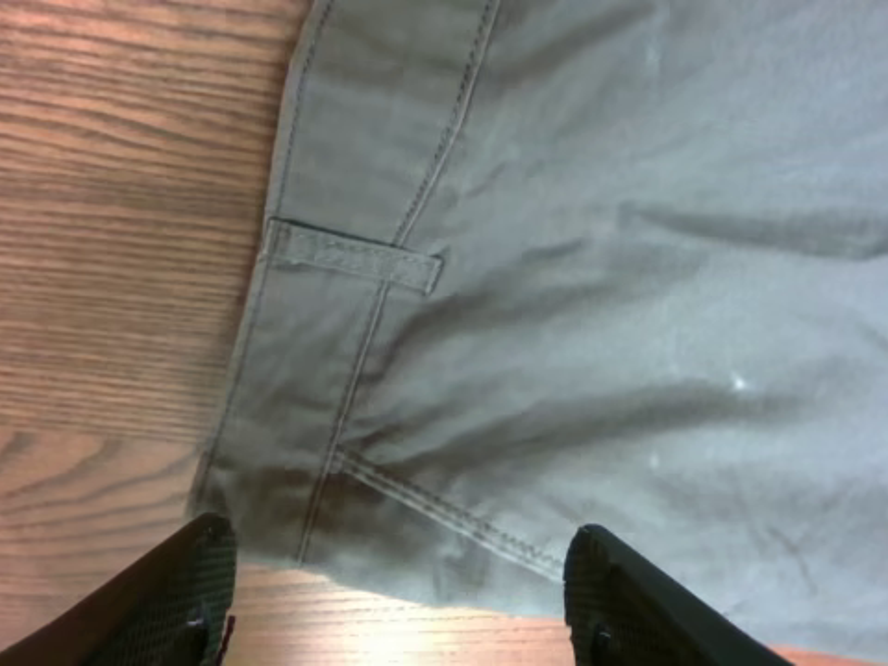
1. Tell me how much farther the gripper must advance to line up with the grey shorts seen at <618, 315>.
10.5 centimeters more.
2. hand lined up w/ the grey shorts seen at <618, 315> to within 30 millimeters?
no
